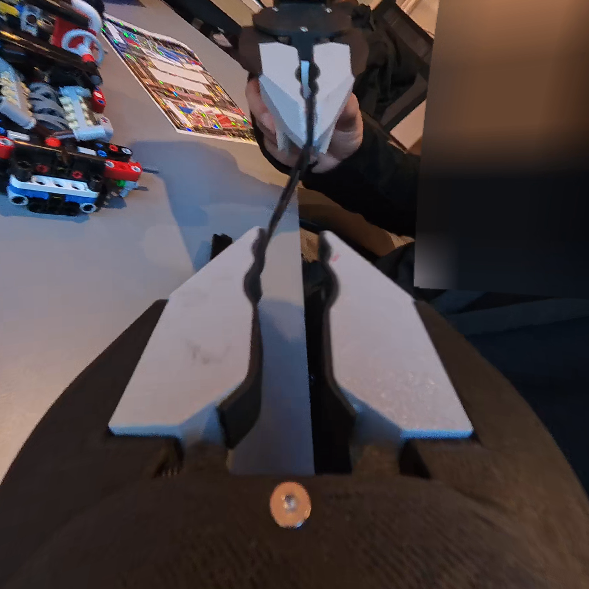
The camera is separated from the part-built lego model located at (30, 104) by 0.179 m.
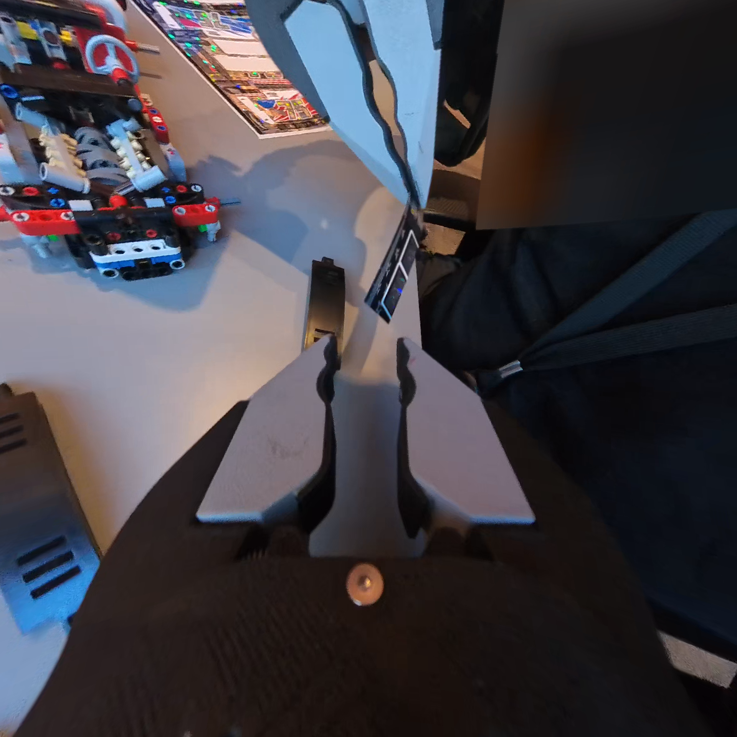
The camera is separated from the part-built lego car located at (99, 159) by 0.157 m.
